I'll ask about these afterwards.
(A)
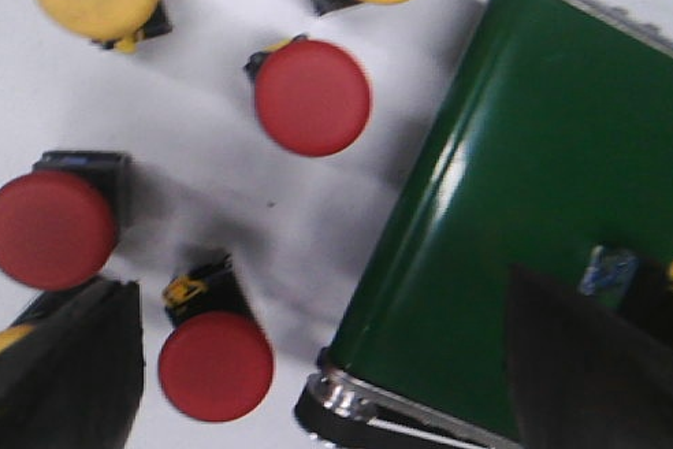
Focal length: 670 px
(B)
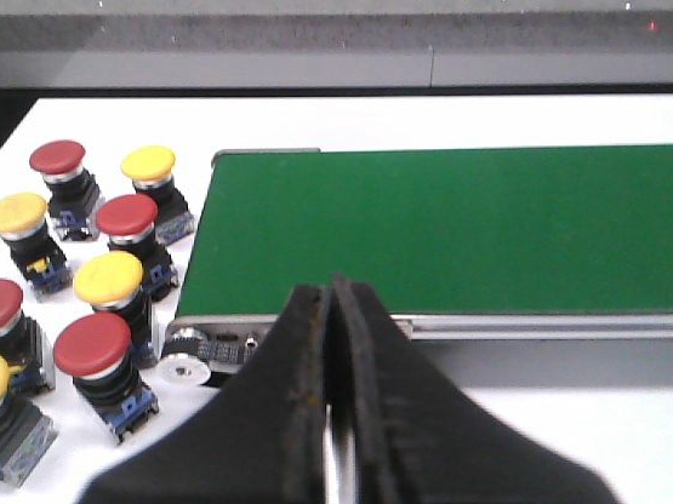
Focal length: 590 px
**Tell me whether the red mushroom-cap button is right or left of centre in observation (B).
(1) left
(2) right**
1

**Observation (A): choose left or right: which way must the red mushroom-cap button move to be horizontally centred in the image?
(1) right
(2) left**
1

